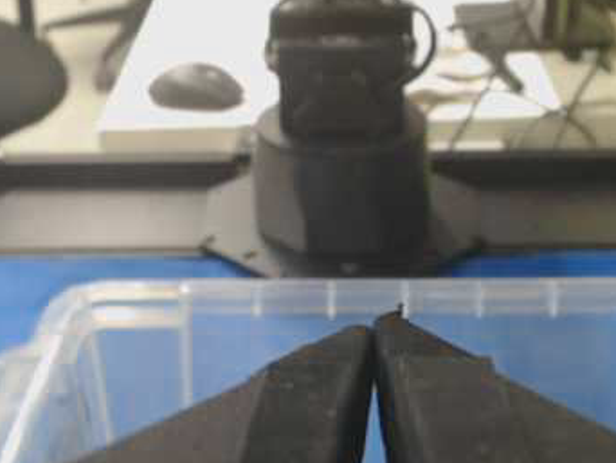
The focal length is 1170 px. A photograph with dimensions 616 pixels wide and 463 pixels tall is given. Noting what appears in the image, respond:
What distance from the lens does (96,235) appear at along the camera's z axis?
761 mm

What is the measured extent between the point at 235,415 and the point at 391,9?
0.53m

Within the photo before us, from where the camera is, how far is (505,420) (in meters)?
0.10

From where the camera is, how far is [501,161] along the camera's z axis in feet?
2.67

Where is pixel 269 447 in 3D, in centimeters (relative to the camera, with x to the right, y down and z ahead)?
(-0.3, 1.9, 10.1)

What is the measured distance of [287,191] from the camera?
2.207 feet

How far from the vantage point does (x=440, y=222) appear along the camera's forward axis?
72.6 centimetres

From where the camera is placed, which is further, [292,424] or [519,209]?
[519,209]

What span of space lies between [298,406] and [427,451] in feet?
0.06

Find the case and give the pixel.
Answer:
[33,363]

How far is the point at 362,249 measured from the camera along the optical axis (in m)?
0.68

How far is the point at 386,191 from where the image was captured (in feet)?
2.18

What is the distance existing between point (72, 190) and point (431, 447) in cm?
74.5

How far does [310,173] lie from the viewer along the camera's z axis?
2.156ft

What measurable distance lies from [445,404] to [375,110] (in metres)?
0.54

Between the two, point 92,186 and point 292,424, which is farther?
point 92,186

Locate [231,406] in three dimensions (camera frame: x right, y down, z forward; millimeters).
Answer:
(-7, 17, 112)
